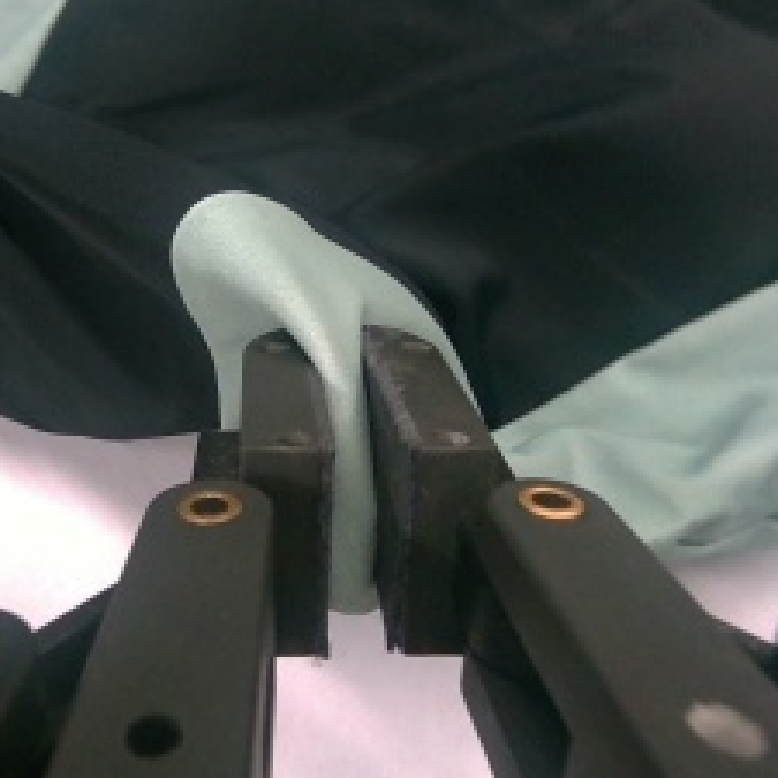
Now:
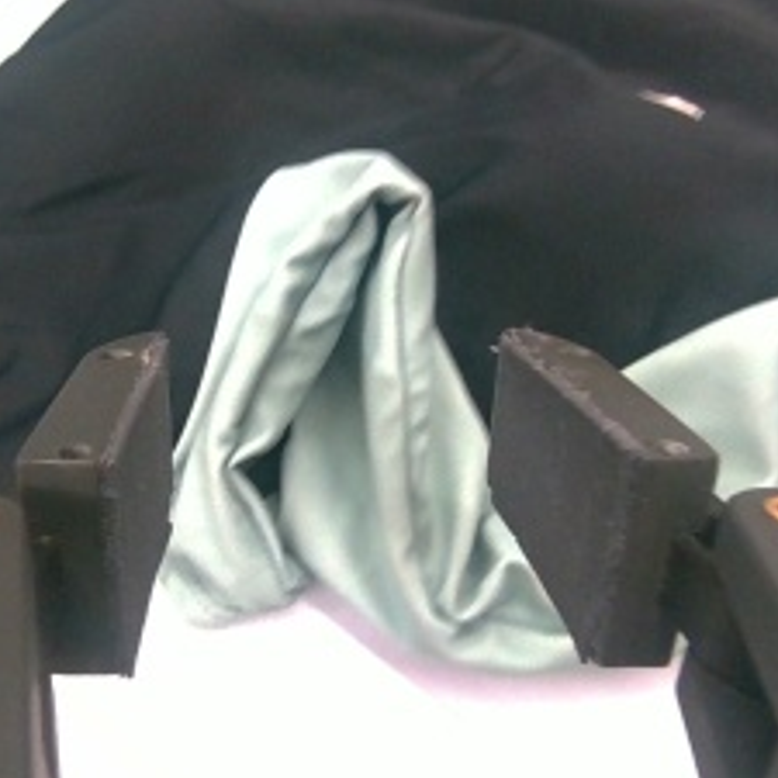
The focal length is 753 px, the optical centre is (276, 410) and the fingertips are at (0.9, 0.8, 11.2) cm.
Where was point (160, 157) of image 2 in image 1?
[268, 72]
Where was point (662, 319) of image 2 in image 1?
out of view
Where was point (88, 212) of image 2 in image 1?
[188, 119]
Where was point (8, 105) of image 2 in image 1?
out of view
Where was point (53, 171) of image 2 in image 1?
[157, 72]
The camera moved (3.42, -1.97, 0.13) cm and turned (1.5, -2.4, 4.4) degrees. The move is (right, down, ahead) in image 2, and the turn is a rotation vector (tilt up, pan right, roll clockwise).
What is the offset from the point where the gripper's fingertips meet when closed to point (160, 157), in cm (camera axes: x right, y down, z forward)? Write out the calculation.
Match in image 1: (268, 72)
Lens distortion: small
Without the rotation = (268, 72) rotated by (-1.5, 2.4, -4.4) degrees = (275, 96)
Disparity in x = 275 - 160 = 115 px
Pixels from centre = 275 - 276 = -1 px
Depth = (focal length · move right - pixels from centre · move ahead) / disparity = (753 · 3.42 - (-1) · 0.13) / 115 = (2575.26 - (-0.13)) / 115 = 2575.39 / 115 = 22.4 cm
Right of the camera = (x - centre x) · depth / focal length = (160 - 276) · 22.4 / 753 = -3.5 cm
Down from the camera = (y - centre y) · depth / focal length = (157 - 410) · 22.4 / 753 = -7.5 cm
From the fingertips = (right, down, depth) - fingertips = (-3.5, -7.5, 22.4) - (0.9, 0.8, 11.2) = (-4.4, -8.3, 11.2) cm
Is that point where the fingertips would close? no
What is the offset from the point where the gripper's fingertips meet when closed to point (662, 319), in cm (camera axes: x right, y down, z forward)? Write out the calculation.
Match in image 1: out of view, so can't triangulate
Estimated depth ≈ 16.0 cm
Right of the camera = (x - centre x) · depth / focal length = (662 - 276) · 16.0 / 753 = 8.2 cm
Down from the camera = (y - centre y) · depth / focal length = (319 - 410) · 16.0 / 753 = -1.9 cm
From the fingertips = (right, down, depth) - fingertips = (8.2, -1.9, 16.0) - (0.9, 0.8, 11.2) = (7.3, -2.7, 4.8) cm
Is that point where the fingertips would close? no
